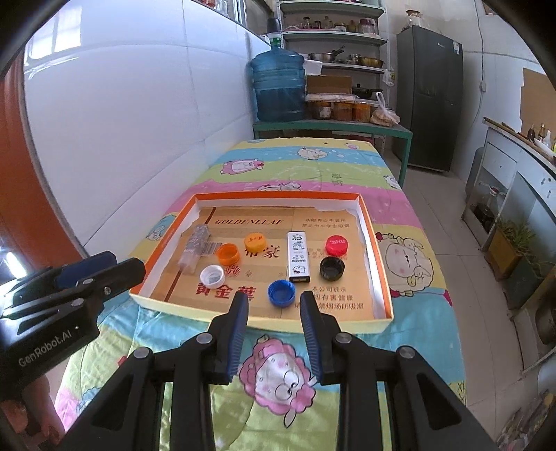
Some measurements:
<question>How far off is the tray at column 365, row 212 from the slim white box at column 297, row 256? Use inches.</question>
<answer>That's roughly 5 in.</answer>
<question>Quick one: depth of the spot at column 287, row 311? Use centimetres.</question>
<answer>About 23 cm from the camera.</answer>
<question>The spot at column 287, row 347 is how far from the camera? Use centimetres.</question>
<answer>Estimated at 19 cm.</answer>
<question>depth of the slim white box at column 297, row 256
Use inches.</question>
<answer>Depth: 10 in.</answer>
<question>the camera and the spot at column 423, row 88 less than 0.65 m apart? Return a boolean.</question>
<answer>False</answer>
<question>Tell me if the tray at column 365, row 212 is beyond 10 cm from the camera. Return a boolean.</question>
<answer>True</answer>
